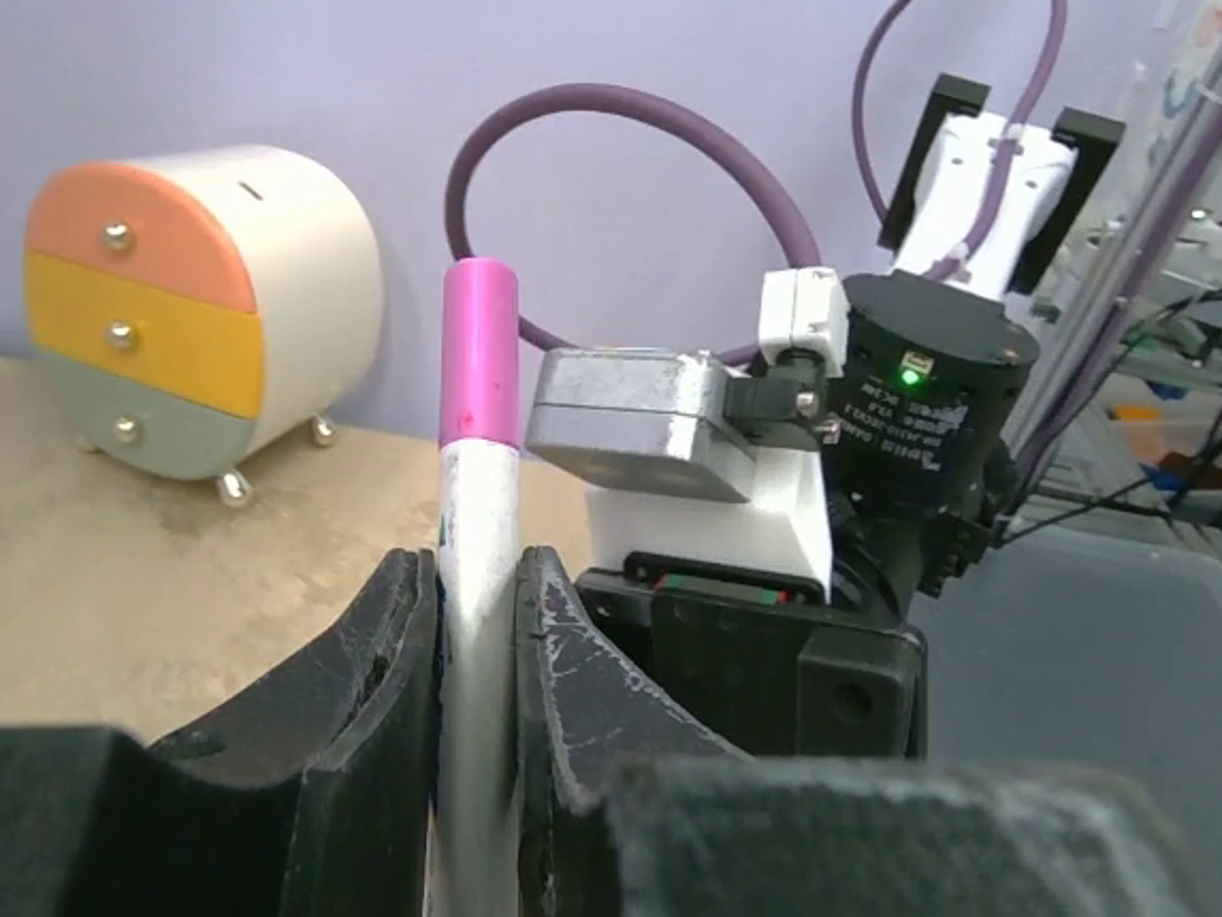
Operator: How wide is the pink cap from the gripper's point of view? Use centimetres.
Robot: 1.2 cm.
